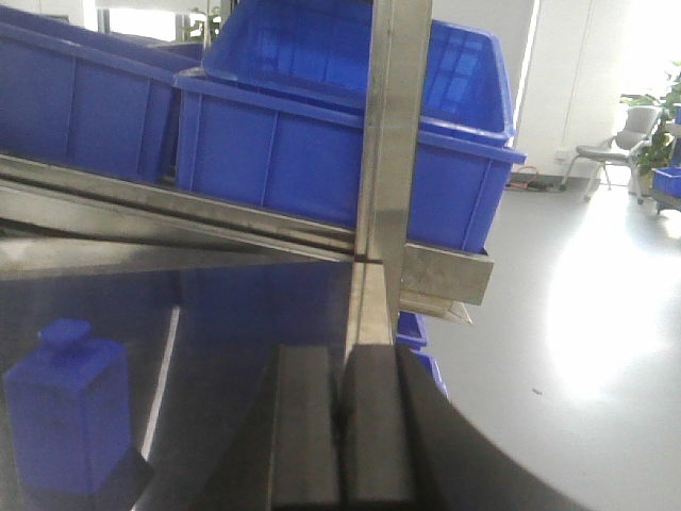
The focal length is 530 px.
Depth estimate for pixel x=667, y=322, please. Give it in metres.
About 2.245 m.

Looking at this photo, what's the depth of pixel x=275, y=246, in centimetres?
Estimated at 71.7 cm.

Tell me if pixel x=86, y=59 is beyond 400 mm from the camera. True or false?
True.

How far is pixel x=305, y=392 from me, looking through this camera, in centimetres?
9.6 cm from the camera.

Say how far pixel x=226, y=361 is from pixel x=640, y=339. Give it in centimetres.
~212.2 cm

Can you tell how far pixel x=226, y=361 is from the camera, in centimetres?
Around 43.1 cm.

